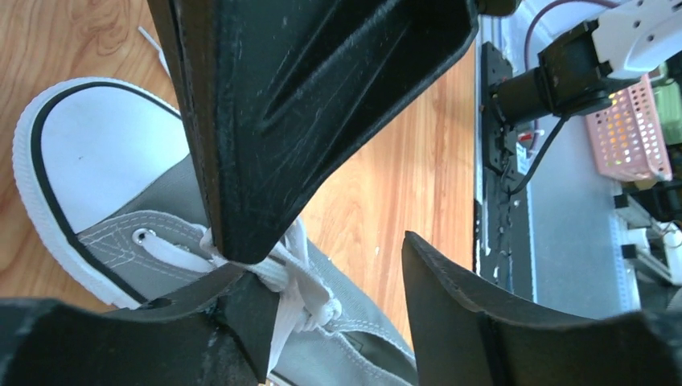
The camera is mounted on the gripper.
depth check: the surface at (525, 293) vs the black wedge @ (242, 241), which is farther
surface at (525, 293)

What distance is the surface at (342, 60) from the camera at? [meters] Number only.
0.074

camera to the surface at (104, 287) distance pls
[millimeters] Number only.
154

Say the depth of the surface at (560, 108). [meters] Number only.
0.398

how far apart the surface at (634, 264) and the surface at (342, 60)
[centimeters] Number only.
89.5

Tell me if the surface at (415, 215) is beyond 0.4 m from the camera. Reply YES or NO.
NO.

